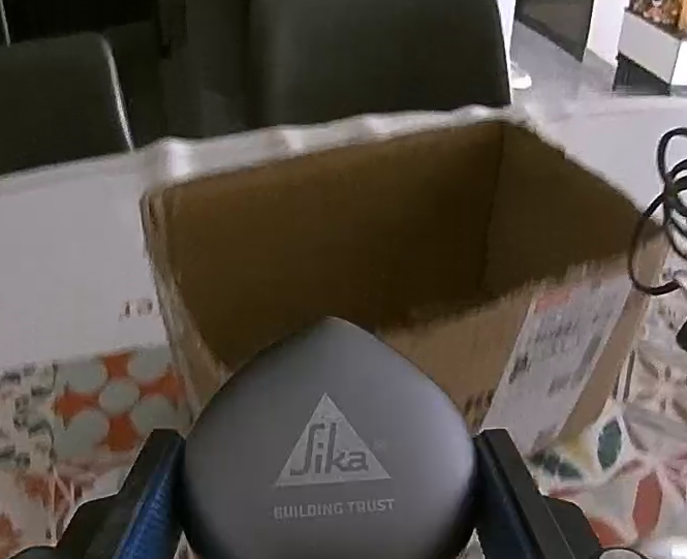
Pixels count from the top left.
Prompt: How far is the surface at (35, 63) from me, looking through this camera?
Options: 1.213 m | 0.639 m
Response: 0.639 m

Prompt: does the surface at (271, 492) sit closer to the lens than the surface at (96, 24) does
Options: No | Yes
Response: Yes

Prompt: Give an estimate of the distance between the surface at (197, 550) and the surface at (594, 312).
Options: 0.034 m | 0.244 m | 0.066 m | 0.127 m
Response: 0.244 m

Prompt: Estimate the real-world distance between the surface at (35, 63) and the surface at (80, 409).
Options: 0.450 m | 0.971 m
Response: 0.450 m

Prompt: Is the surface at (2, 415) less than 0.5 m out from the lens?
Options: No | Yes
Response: Yes

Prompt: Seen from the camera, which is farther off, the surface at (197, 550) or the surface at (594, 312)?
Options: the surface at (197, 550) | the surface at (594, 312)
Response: the surface at (594, 312)

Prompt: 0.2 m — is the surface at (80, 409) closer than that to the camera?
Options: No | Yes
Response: No

